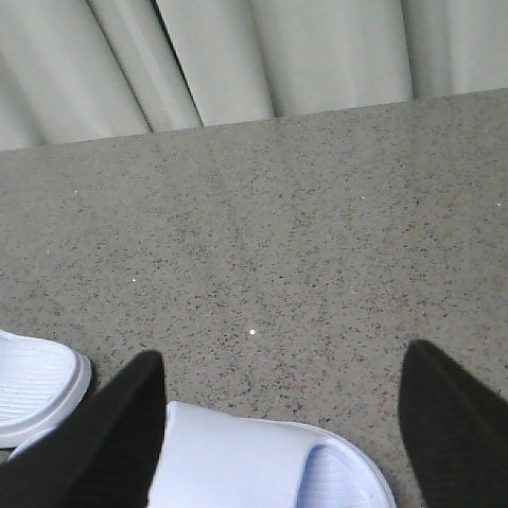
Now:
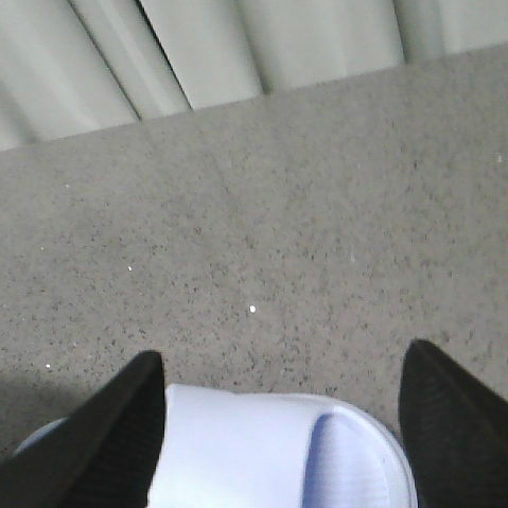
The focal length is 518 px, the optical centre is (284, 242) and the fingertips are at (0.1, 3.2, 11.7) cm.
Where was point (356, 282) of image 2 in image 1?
[355, 315]
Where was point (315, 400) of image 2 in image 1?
[308, 429]
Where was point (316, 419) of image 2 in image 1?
[310, 449]
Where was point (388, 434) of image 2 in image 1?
[376, 469]
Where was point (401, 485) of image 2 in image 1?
out of view
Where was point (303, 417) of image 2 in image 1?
[298, 445]
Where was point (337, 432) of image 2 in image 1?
[329, 463]
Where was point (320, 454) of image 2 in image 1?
[312, 484]
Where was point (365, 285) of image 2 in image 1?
[363, 319]
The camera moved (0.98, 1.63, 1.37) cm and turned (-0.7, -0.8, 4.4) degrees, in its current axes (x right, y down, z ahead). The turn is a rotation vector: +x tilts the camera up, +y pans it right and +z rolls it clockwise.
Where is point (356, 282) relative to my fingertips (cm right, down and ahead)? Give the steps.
Match in image 1: (355, 315)
Lens distortion: small
Corrected for the turn = (355, 315) rotated by (0.7, 0.8, -4.4) degrees = (367, 303)
Shift in y = 303 - 282 = 21 px
Pixels from centre = 303 - 242 = 61 px
Depth = (focal length · move down - pixels from centre · move ahead) / shift = (518 · 1.63 - 61 · 1.37) / 21 = (844.34 - 83.57) / 21 = 760.77 / 21 = 36.2 cm
Right of the camera = (x - centre x) · depth / focal length = (356 - 284) · 36.2 / 518 = 5.0 cm
Down from the camera = (y - centre y) · depth / focal length = (282 - 242) · 36.2 / 518 = 2.8 cm
Offset = (right, down, depth) - fingertips = (5.0, 2.8, 36.2) - (0.1, 3.2, 11.7) = (4.9, -0.4, 24.5) cm
If I closed now, would that point be between the fingertips? no
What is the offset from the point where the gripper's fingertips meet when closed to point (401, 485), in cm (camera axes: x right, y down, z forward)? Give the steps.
Match in image 1: out of view, so can't triangulate
Depth ≈ 24.2 cm
Right of the camera ≈ 5.4 cm
Down from the camera ≈ 11.2 cm
Offset = (right, down, depth) - fingertips = (5.4, 11.2, 24.2) - (0.1, 3.2, 11.7) = (5.3, 8.0, 12.5) cm
If I closed now, would that point be between the fingertips? no
